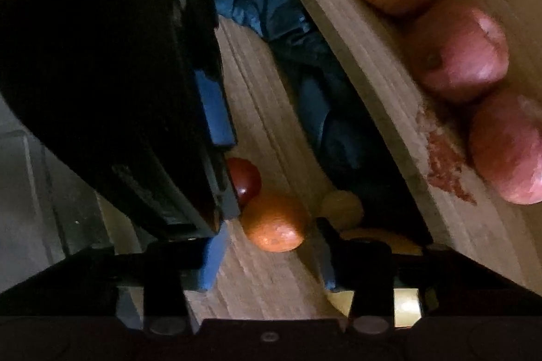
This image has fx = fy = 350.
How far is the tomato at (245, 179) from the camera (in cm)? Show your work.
True size ≈ 2.2 cm
Opposite edges: (238, 157), (252, 198)
Apparent size = √((252 - 238)² + (198 - 157)²) = 43 px
Distance from the camera = focal length · true size / apparent size = 350 · 2.2 / 43 = 17.9 cm
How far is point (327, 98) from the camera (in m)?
0.216
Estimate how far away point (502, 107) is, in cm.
15.5
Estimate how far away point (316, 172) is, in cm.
21.6
